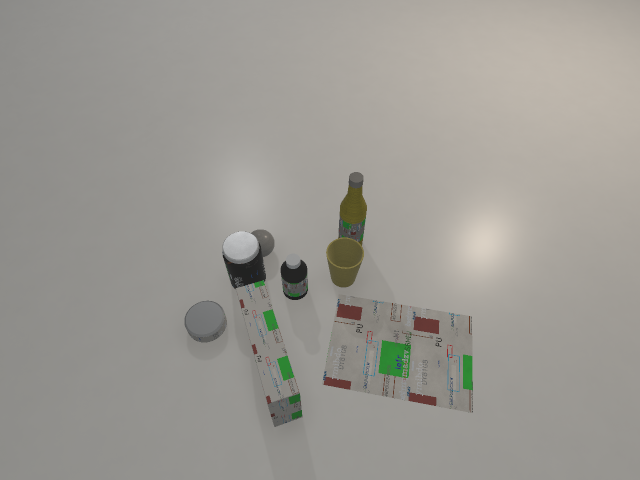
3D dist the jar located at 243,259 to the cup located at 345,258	0.247 metres
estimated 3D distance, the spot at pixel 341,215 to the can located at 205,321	0.370 metres
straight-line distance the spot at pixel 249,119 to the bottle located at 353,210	0.592 metres
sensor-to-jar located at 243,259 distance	0.922 metres
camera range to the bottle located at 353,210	0.972 metres
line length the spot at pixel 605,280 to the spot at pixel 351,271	0.602 metres
